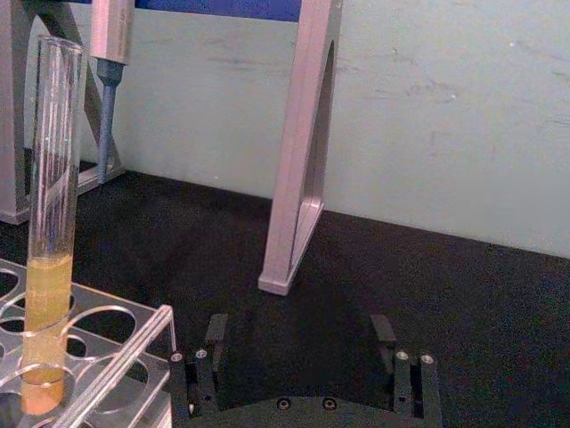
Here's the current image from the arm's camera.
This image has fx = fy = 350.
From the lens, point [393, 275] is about 0.336 meters away.
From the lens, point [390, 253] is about 0.368 meters away.
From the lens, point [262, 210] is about 0.429 meters away.
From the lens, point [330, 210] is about 0.447 meters away.
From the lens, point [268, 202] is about 0.452 meters away.
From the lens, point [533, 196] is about 0.379 meters away.
